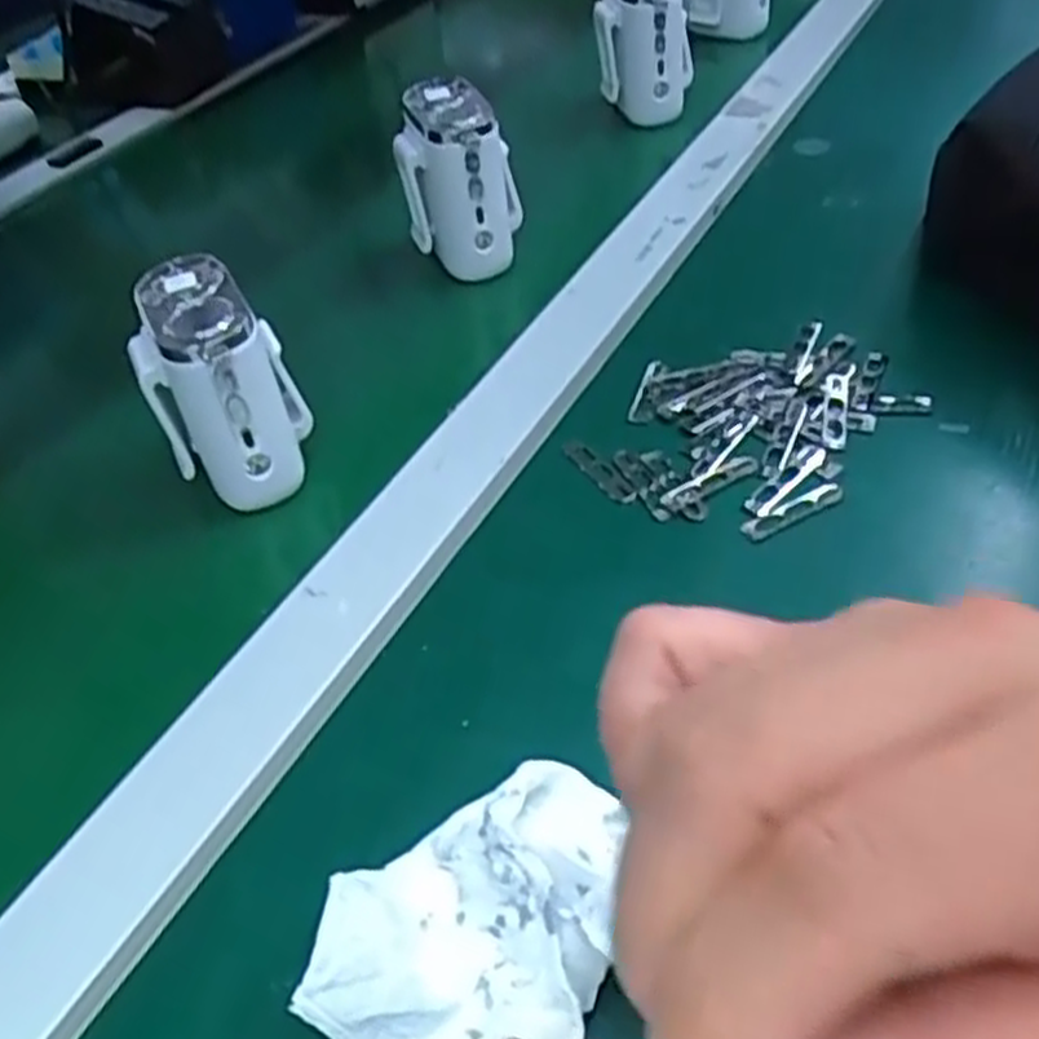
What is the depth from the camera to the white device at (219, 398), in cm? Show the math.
Opposite edges: (161, 262), (278, 503)
True span across the line of sight: about 10.8 cm
Apparent span = sqrt((278 - 161)^2 + (503 - 262)^2) = 268 px
Focal length: about 1010 px
Distance from the camera = focal length * true span / apparent span = 1010 * 10.8 / 268 = 40.7 cm
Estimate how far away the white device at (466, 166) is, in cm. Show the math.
Opposite edges: (433, 78), (480, 281)
True span across the line of sight: about 10.8 cm
Apparent span = sqrt((480 - 433)^2 + (281 - 78)^2) = 208 px
Distance from the camera = focal length * true span / apparent span = 1010 * 10.8 / 208 = 52.4 cm
